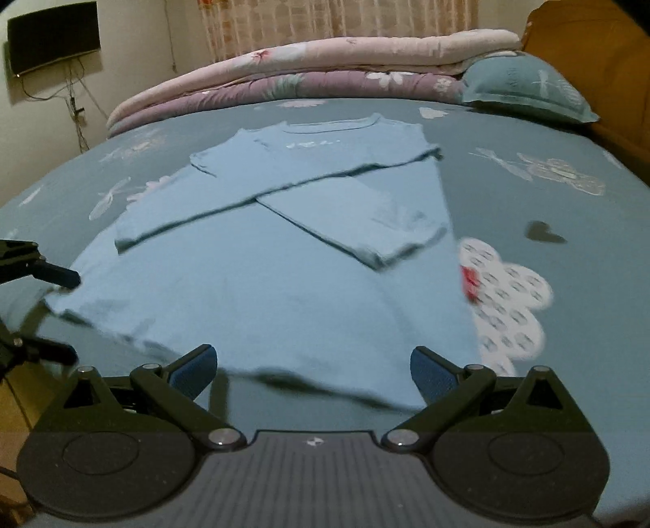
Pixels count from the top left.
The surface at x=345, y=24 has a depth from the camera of 67.0in.
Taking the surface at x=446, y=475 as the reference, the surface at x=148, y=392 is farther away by 1.2in.
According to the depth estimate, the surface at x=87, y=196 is 16.5in from the camera.
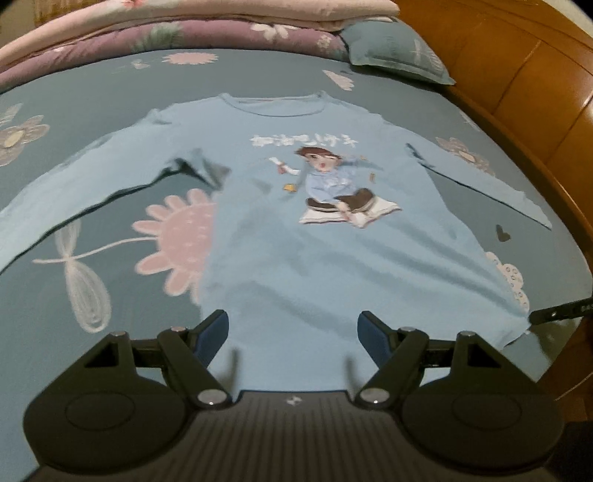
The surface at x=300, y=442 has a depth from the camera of 1.7in.
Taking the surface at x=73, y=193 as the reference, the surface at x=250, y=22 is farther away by 15.7in.
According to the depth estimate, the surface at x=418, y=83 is 32.6in from the camera.
